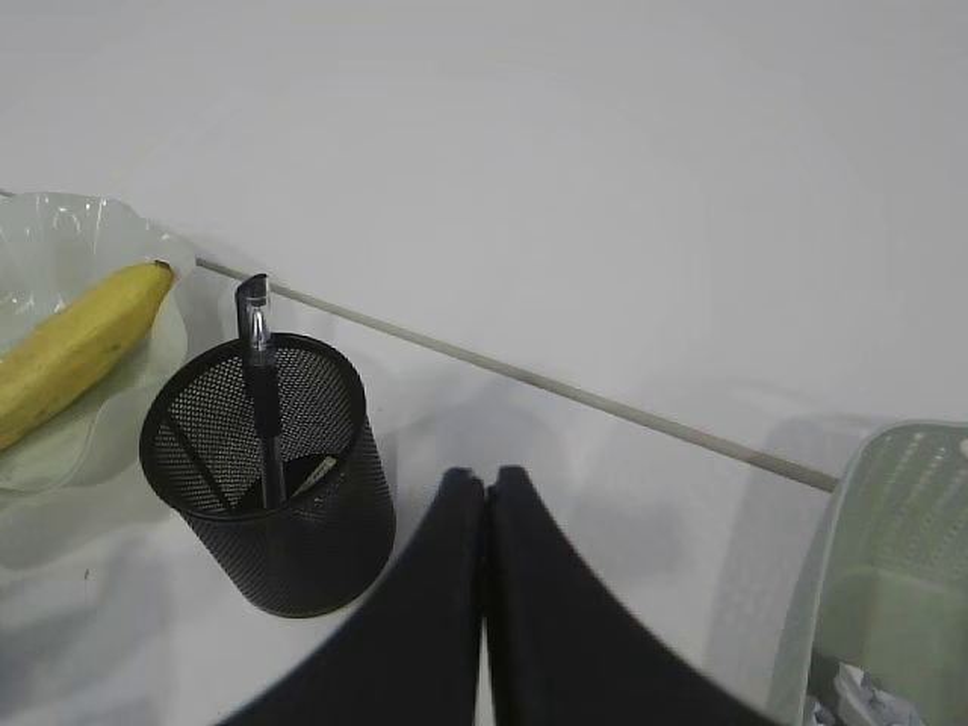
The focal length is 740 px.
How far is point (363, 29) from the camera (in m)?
0.662
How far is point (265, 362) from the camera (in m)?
0.296
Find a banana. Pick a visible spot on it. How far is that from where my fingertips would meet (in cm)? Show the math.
Where the fingertips would meet: pixel (479, 489), depth ≈ 12.1 cm
Banana: pixel (76, 350), depth ≈ 39.0 cm
Ahead = object depth − fingertip depth = 39.0 − 12.1 = 26.9 cm
Right of the fingertips ≈ -21.3 cm
Down from the fingertips ≈ -1.7 cm
Distance = √(ahead² + right² + down²) = √(26.9² + (-21.3)² + (-1.7)²) = 34.4 cm
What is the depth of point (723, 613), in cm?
32.8
